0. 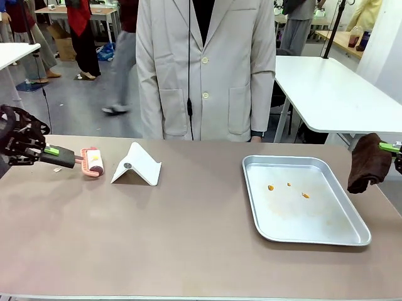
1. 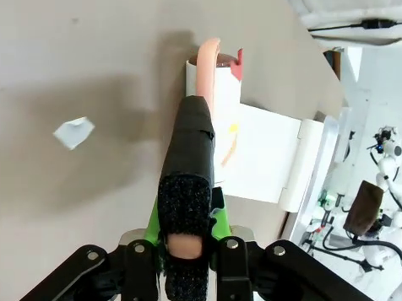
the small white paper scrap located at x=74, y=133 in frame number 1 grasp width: 22 mm.
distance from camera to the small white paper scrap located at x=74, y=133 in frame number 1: 182 mm.
